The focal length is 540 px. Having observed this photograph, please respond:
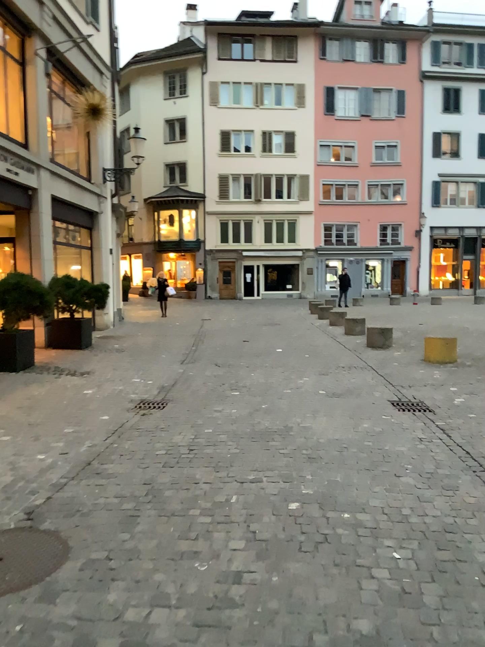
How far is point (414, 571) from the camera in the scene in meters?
2.55

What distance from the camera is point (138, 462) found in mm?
4250

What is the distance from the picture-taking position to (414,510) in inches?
128

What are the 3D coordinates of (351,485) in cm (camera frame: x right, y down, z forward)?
(75, 115, 367)

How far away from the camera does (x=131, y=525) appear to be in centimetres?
312

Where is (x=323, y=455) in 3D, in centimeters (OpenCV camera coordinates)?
(66, 111, 432)

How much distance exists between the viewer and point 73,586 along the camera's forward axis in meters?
2.51

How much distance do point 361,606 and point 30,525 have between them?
1984 millimetres

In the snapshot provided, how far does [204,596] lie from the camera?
2.37 meters

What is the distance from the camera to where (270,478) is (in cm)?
383

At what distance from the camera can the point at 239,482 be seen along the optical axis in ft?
12.3

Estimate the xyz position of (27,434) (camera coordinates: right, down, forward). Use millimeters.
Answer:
(-1966, 1088, 4965)

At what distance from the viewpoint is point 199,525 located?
3086 millimetres

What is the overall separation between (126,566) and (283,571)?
0.77m
